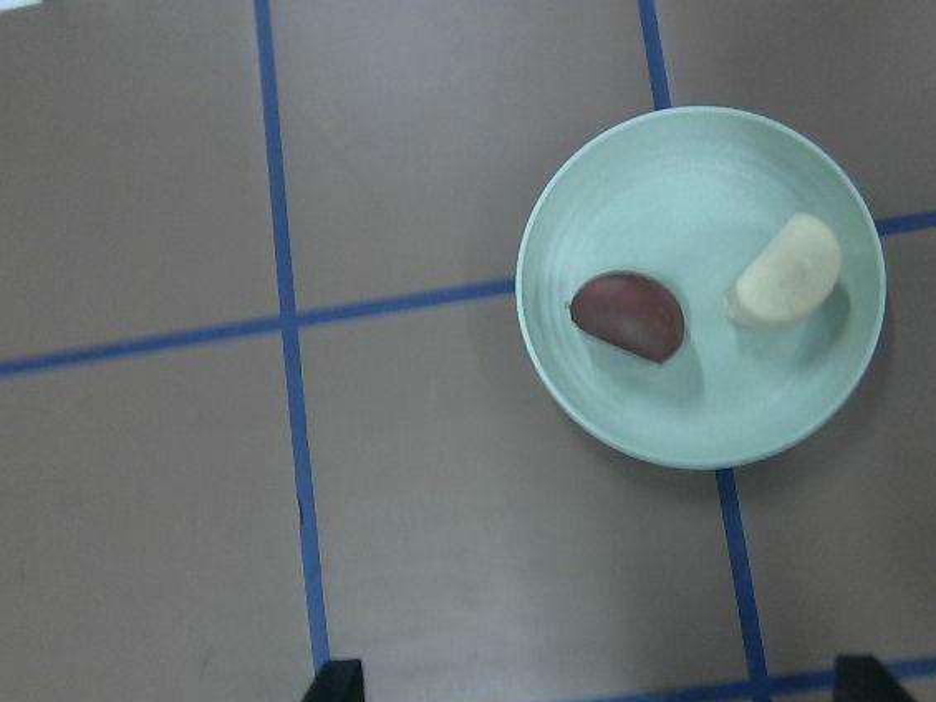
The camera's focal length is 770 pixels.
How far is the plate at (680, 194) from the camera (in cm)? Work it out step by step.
True span ≈ 19.9 cm
Edge pixels: (516, 288), (885, 288)
Span in pixels = 885 - 516 = 369 px
Depth = focal length · true span / span in pixels = 770 · 19.9 / 369 = 41.5 cm
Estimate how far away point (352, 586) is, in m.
0.443
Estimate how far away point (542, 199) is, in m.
0.428
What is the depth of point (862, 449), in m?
0.426
